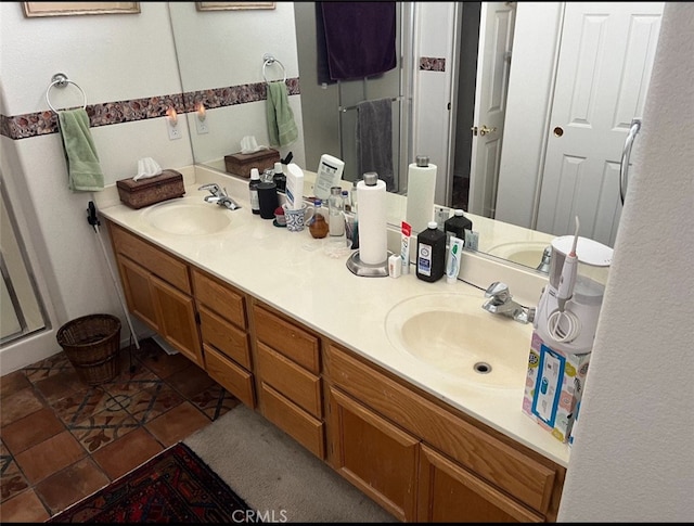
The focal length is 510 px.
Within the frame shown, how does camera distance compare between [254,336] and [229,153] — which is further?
[229,153]

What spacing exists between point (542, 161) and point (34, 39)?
1.91 metres

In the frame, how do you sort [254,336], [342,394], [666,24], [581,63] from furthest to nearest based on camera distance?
1. [254,336]
2. [342,394]
3. [581,63]
4. [666,24]

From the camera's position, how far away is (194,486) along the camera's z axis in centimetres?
178

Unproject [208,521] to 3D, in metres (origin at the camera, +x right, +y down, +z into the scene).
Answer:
(-0.43, 0.81, 1.60)

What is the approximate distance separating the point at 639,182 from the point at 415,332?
870 millimetres

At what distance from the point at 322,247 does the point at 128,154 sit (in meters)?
1.12

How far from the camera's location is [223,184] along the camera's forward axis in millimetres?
2445

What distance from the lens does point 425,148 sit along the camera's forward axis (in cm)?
162

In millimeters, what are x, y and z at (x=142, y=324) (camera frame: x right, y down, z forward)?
(-1050, 318, 2633)

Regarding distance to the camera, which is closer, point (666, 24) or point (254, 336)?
point (666, 24)

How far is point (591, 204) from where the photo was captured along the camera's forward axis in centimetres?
132

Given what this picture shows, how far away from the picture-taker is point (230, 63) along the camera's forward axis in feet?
7.43

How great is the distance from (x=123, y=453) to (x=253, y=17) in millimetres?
1627

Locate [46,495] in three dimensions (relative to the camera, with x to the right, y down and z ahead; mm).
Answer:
(-1045, 806, 1779)

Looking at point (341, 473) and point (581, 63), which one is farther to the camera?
point (341, 473)

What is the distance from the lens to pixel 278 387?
1688mm

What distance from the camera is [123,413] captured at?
7.09ft

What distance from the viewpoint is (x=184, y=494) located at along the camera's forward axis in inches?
68.9

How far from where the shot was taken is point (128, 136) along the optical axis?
2312 millimetres

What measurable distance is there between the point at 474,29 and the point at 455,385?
36.2 inches

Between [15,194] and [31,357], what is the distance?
799 mm

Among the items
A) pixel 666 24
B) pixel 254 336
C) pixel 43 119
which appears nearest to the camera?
pixel 666 24
